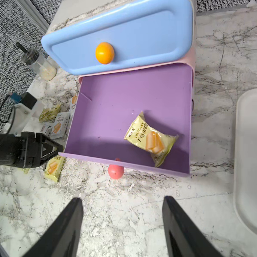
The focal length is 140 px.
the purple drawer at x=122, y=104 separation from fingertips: 19 cm
